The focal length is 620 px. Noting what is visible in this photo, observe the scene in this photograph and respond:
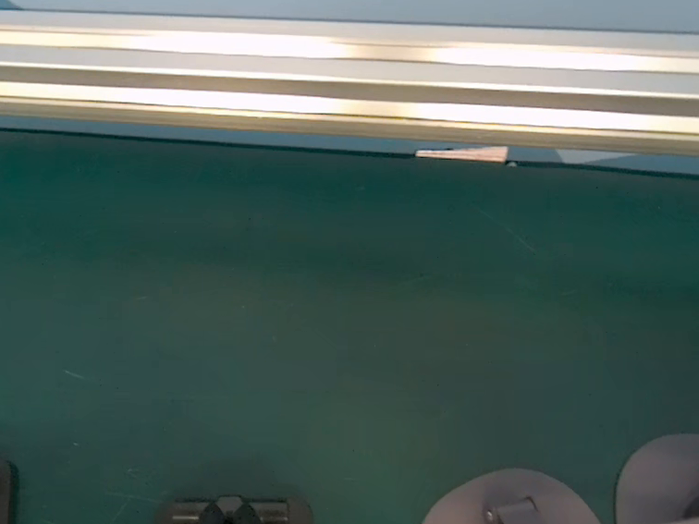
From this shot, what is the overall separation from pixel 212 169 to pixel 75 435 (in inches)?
6.23

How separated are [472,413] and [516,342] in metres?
0.042

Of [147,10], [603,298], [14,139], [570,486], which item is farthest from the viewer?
[14,139]

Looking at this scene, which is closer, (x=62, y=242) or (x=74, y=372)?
(x=74, y=372)

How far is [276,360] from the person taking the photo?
0.300 metres

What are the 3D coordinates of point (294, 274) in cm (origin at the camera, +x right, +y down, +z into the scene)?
(-3.0, 0.9, 32.5)

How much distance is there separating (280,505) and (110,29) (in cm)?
20.4

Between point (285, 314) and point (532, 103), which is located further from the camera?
point (285, 314)

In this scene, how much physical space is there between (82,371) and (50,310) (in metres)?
0.039

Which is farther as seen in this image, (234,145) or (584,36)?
(234,145)

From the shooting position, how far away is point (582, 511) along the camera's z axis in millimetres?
277

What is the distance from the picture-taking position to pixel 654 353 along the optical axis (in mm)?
320

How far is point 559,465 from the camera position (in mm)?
287

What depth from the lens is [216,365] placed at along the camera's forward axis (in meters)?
0.296

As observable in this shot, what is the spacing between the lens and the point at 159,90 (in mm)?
281

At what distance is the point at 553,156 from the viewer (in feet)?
1.223

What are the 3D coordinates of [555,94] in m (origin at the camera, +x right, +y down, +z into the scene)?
(0.077, -0.058, 0.280)

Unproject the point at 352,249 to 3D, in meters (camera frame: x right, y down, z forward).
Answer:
(-0.001, -0.003, 0.335)

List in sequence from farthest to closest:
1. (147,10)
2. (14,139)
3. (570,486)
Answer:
1. (14,139)
2. (147,10)
3. (570,486)

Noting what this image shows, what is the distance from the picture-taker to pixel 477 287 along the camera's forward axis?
330mm

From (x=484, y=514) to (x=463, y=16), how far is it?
0.203 m

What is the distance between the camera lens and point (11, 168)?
0.345 meters

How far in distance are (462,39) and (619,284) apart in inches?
5.50
